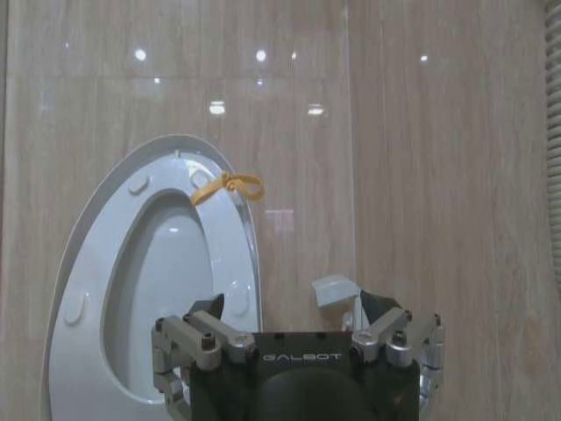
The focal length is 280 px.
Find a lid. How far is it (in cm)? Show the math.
Position in the image: (149, 280)
Opposite edges: (57, 278), (259, 278)
Span in the image = 259 − 57 = 202 px
True span ≈ 40.7 cm
Distance = focal length × true span / span in the image = 280 × 40.7 / 202 = 56.4 cm
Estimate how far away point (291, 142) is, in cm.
94.4
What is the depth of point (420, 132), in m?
0.534
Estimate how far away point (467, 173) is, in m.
0.411
